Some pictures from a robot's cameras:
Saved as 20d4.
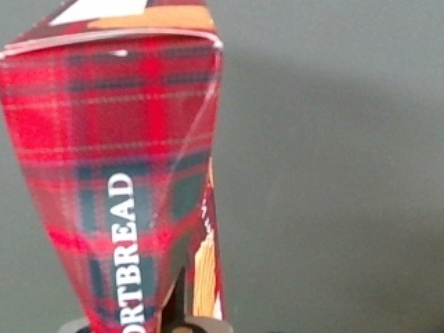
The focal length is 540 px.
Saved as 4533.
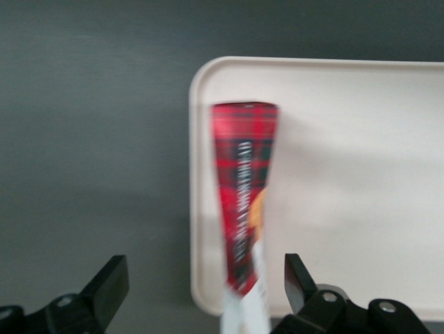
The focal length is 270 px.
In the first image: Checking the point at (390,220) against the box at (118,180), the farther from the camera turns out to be the point at (390,220).
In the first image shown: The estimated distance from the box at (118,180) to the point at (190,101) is 2.1cm.
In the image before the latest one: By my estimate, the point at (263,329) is 67.2cm from the camera.
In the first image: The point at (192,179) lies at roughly 11.4cm from the camera.
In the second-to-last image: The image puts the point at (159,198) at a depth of 10.8cm.
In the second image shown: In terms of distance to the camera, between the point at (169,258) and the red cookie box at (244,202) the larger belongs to the point at (169,258).
